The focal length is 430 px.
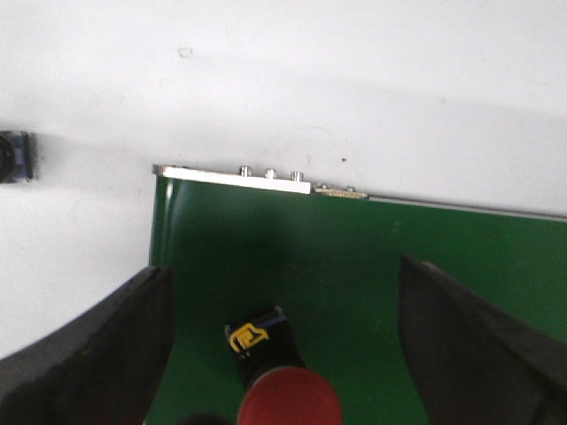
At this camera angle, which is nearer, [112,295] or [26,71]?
[112,295]

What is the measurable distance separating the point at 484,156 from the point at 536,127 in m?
0.047

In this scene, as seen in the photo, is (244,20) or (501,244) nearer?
(501,244)

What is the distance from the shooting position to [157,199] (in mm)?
221

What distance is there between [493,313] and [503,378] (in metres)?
0.016

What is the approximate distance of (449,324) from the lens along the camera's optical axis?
9.3 cm

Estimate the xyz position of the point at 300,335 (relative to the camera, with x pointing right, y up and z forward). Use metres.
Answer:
(0.009, -0.076, 0.233)

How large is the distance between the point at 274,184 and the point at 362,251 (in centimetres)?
6.1

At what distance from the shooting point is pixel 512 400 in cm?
7.0

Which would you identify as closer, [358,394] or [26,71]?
[358,394]

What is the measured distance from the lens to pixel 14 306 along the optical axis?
268 millimetres

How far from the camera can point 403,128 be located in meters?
0.306

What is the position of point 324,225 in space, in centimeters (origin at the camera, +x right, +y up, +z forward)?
(2.2, -1.7, 23.1)

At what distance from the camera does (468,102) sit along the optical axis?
0.314m

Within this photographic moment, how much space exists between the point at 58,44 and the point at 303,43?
152mm

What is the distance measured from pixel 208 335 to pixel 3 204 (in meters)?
0.151

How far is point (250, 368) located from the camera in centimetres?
19.3

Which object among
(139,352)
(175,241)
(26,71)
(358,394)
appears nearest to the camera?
(139,352)

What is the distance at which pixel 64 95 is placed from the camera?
0.266 metres

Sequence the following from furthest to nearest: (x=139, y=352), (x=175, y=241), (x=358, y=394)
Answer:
(x=358, y=394), (x=175, y=241), (x=139, y=352)

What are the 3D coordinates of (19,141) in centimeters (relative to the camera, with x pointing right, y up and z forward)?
(-14.6, 2.9, 24.2)

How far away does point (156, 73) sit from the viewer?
275mm

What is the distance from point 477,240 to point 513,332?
7.18 inches
